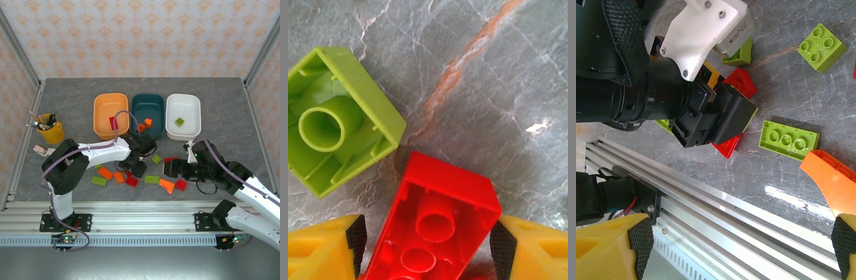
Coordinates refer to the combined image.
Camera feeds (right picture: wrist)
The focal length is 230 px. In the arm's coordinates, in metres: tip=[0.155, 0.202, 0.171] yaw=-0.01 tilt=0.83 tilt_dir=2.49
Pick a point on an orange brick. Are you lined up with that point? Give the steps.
Orange brick: pixel (838, 184)
Going straight down, the gripper lands at: (842, 180)
Error right in the picture ≈ -0.003 m
Error up in the picture ≈ -0.003 m
Picture right, in the arm's axes = (cos(yaw), sin(yaw)) = (cos(-0.01), sin(-0.01)) = (1.000, -0.010)
Picture up, in the arm's axes = (-sin(yaw), cos(yaw)) = (0.010, 1.000)
Move = error right × picture right + error up × picture up = -0.003 × (1.000, -0.010) + (-0.003) × (0.010, 1.000) = (-0.003, -0.003) m
New position = tip + move = (0.155, 0.202) + (-0.003, -0.003) = (0.152, 0.199) m
Length of the move = √((-0.003)² + (-0.003)²) = 0.004 m
Lined up (within 0.02 m)? 0.004 < 0.02, so yes
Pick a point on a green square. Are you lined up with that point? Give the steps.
Green square: pixel (822, 46)
Going straight down, the gripper lands at: (842, 180)
Error right in the picture ≈ -0.020 m
Error up in the picture ≈ 0.121 m
Picture right, in the arm's axes = (cos(yaw), sin(yaw)) = (cos(-0.01), sin(-0.01)) = (1.000, -0.010)
Picture up, in the arm's axes = (-sin(yaw), cos(yaw)) = (0.010, 1.000)
Move = error right × picture right + error up × picture up = -0.020 × (1.000, -0.010) + 0.121 × (0.010, 1.000) = (-0.019, 0.121) m
New position = tip + move = (0.155, 0.202) + (-0.019, 0.121) = (0.136, 0.323) m
Length of the move = √((-0.019)² + 0.121²) = 0.122 m
Lined up (within 0.02 m)? 0.122 ≥ 0.02, so no
